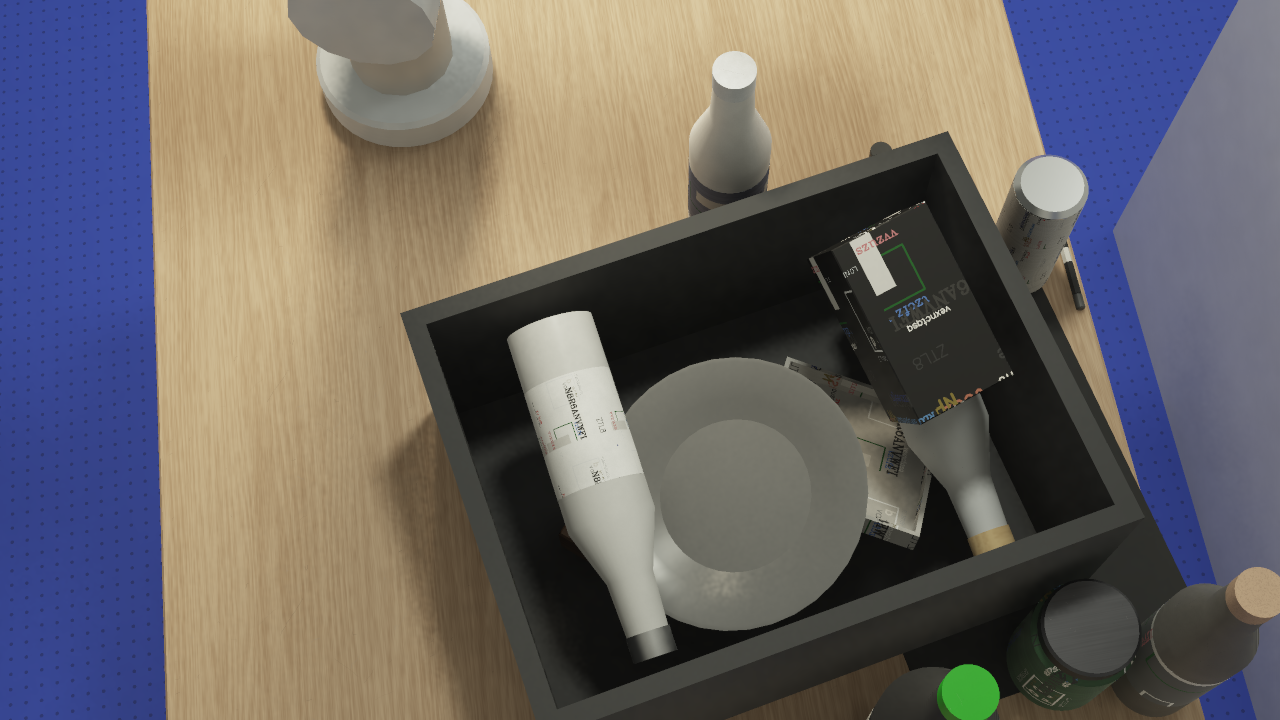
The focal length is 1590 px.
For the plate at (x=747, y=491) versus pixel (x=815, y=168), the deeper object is pixel (x=815, y=168).
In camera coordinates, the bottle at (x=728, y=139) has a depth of 3.6 feet.
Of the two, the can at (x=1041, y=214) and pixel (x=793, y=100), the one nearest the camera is the can at (x=1041, y=214).
